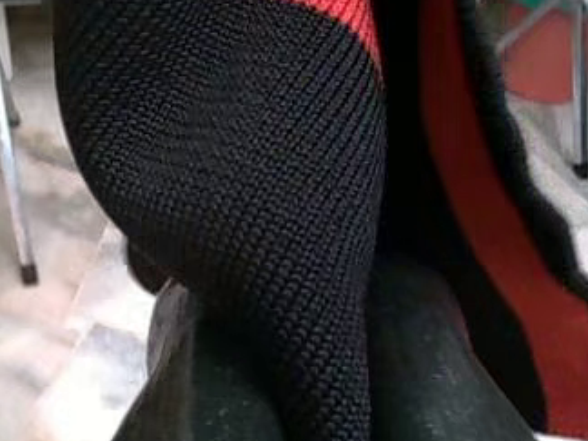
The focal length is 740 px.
Euclidean distance the surface at x=135, y=409 to the surface at x=333, y=254: 22 mm
depth to the surface at x=568, y=280: 88 mm
the surface at x=525, y=195 depth from viewpoint: 84 mm
